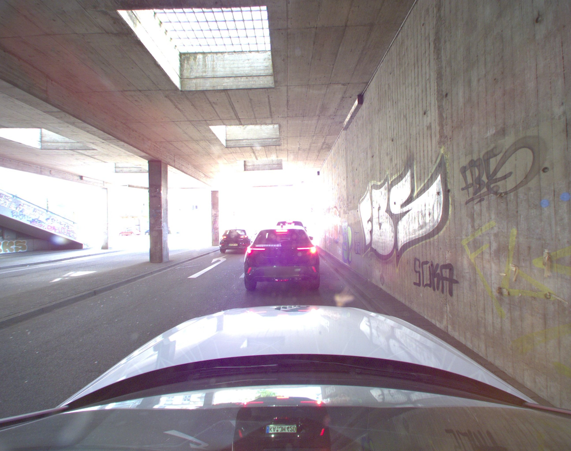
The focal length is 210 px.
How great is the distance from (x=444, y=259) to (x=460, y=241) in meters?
0.37

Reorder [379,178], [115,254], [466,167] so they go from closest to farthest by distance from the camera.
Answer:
[466,167] → [379,178] → [115,254]

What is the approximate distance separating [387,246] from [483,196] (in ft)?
7.64

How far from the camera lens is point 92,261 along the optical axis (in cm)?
1043

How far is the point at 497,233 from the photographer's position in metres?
2.11

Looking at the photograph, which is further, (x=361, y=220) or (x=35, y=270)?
(x=35, y=270)

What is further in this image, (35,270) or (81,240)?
(81,240)

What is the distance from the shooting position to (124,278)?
590 cm

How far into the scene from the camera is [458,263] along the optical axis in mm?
2600

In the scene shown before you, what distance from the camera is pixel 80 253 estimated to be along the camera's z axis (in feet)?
44.1

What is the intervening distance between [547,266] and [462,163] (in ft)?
4.39

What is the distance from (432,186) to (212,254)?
419 inches

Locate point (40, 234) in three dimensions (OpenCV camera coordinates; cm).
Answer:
(-1604, 66, 1375)

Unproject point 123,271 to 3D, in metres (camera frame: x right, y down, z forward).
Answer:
(-5.31, 1.49, 6.84)

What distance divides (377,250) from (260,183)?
12972 millimetres

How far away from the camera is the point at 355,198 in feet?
21.4

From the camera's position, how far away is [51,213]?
1522 cm

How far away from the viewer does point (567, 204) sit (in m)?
1.57

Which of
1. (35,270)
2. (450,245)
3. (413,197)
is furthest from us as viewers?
(35,270)

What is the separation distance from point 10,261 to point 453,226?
1745 cm

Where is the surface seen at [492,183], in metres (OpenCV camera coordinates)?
(2.03, -0.41, 2.14)

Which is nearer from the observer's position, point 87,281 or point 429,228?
point 429,228

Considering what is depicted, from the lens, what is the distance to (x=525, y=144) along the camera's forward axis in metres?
1.85
